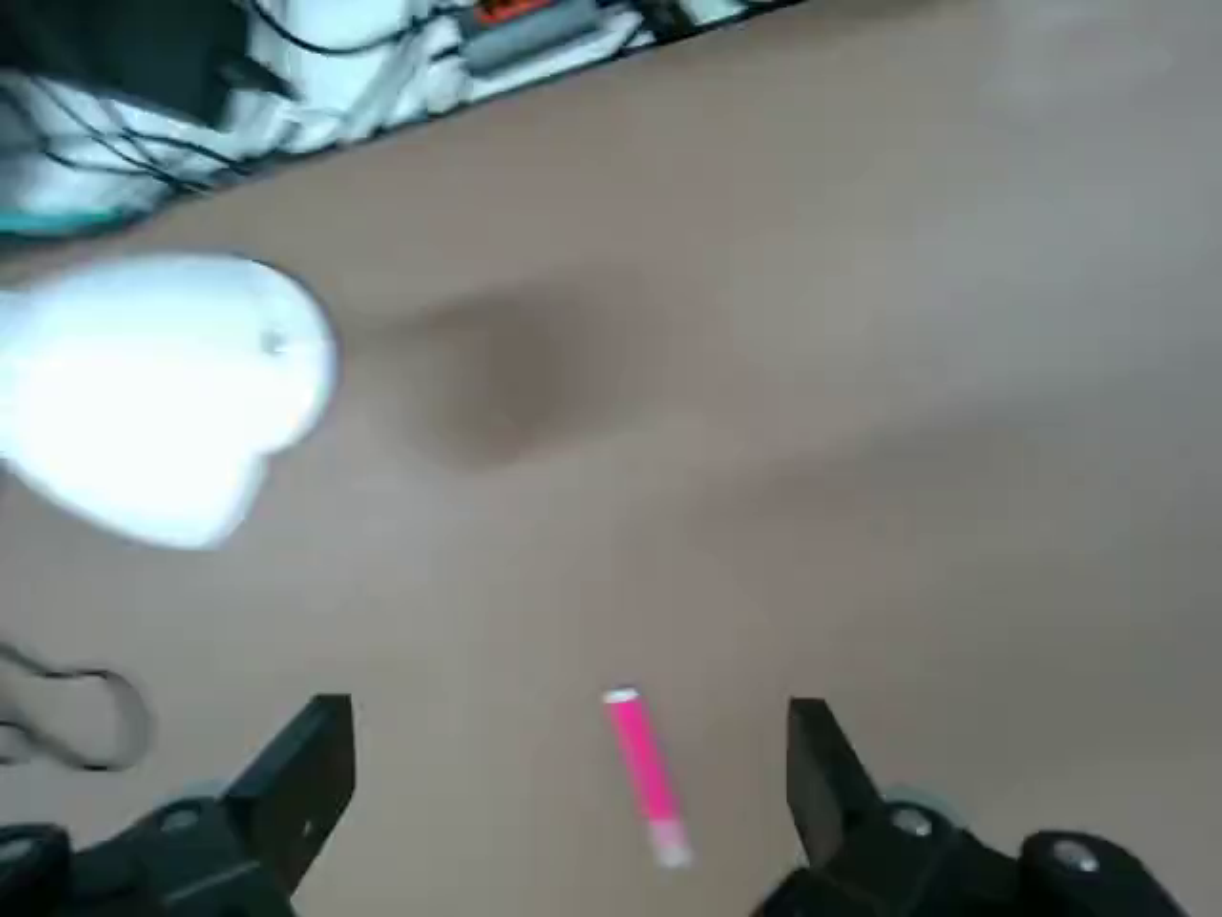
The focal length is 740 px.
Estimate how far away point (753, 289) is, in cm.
51.5
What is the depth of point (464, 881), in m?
0.542
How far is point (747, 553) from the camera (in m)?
0.524
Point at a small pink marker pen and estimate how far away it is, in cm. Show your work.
Pixel: (646, 778)
Edge pixels: (619, 688), (679, 865)
Apparent size = sqrt((679 - 619)^2 + (865 - 688)^2) = 187 px
Physical size ≈ 13.6 cm
Distance = focal length * physical size / apparent size = 740 * 13.6 / 187 = 53.8 cm
